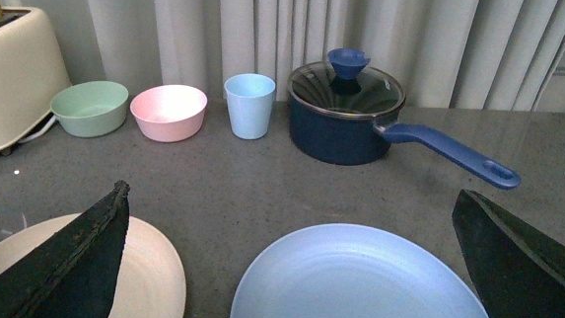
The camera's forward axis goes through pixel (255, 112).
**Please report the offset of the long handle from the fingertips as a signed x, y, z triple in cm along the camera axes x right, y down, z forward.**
(22.6, 3.1, 31.4)

